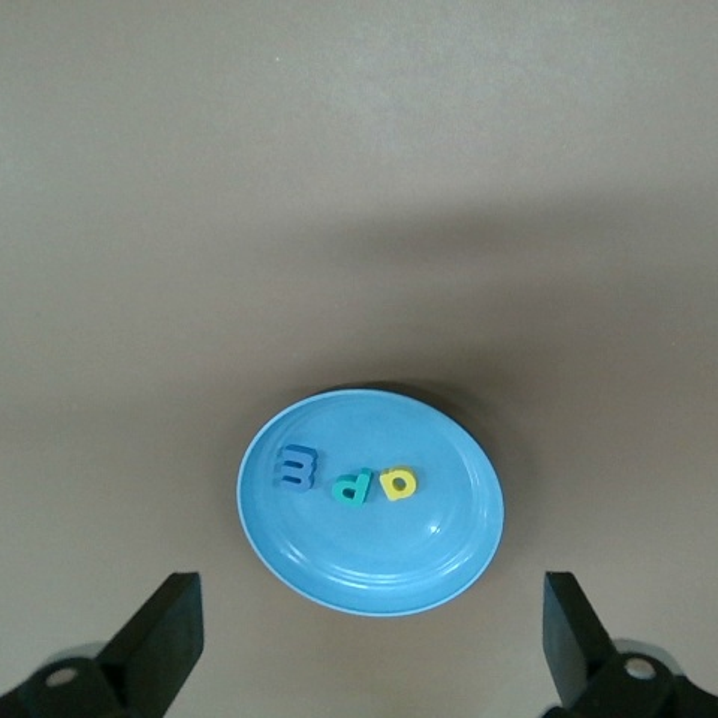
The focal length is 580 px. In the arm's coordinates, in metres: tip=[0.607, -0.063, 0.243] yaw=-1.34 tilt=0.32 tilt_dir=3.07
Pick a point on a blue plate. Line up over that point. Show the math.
Blue plate: at (376, 569)
Where the gripper would land: (430, 315)
Error right in the image: about -0.045 m
Error up in the image: about -0.208 m
Image right, in the arm's axes = (cos(yaw), sin(yaw)) = (cos(-1.34), sin(-1.34)) = (0.229, -0.973)
Image up, in the arm's axes = (-sin(yaw), cos(yaw)) = (0.973, 0.229)
Move = error right * image right + error up * image up = -0.045 * (0.229, -0.973) + (-0.208) * (0.973, 0.229) = (-0.213, -0.004) m
Target = tip + move = (0.607, -0.063) + (-0.213, -0.004) = (0.394, -0.067) m
Distance to move = sqrt((-0.213)^2 + (-0.004)^2) = 0.213 m
Lined up before moving (within 0.02 m)? 0.213 >= 0.02, so no
